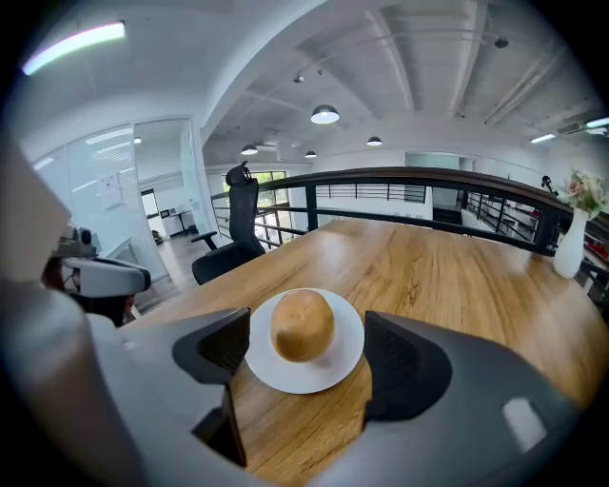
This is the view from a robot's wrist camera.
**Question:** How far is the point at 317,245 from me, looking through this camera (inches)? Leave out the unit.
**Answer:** 16

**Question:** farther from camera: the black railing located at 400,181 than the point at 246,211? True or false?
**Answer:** false

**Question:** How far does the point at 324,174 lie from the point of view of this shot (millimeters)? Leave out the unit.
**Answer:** 759

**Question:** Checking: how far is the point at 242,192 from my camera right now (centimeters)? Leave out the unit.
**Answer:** 104

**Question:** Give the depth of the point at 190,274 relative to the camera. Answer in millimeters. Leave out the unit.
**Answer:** 2091

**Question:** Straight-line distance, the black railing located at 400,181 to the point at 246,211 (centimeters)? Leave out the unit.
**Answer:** 98

